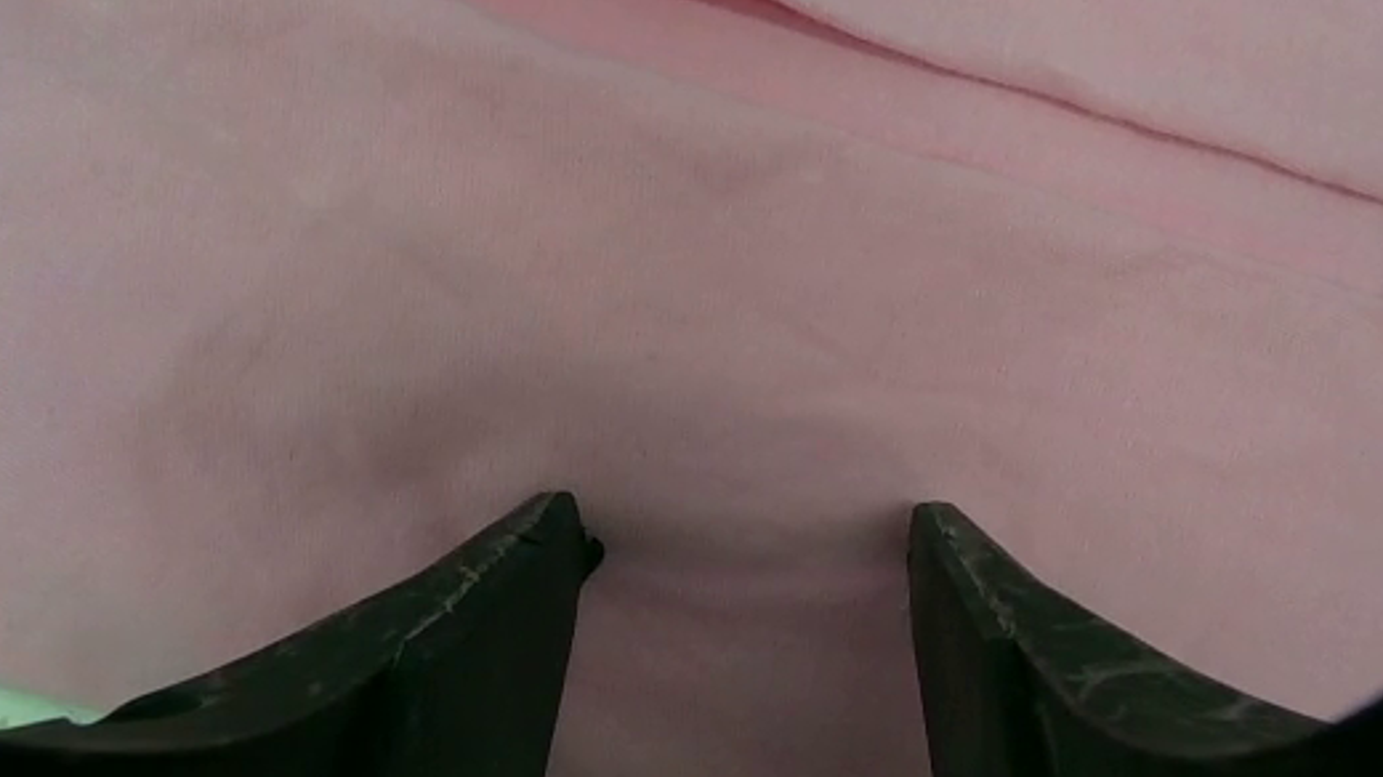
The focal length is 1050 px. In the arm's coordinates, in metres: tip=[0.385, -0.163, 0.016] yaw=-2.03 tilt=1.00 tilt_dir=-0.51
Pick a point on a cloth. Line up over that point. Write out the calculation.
Cloth: at (336, 251)
Spot straight below the gripper: (737, 523)
Error right in the image ≈ -0.058 m
Error up in the image ≈ 0.038 m
Image right, in the arm's axes = (cos(yaw), sin(yaw)) = (cos(-2.03), sin(-2.03)) = (-0.443, -0.896)
Image up, in the arm's axes = (-sin(yaw), cos(yaw)) = (0.896, -0.443)
Move = error right * image right + error up * image up = -0.058 * (-0.443, -0.896) + 0.038 * (0.896, -0.443) = (0.060, 0.035) m
Target = tip + move = (0.385, -0.163) + (0.060, 0.035) = (0.445, -0.128) m
Distance to move = sqrt(0.060^2 + 0.035^2) = 0.069 m
Lined up before moving (within 0.02 m)? 0.069 >= 0.02, so no
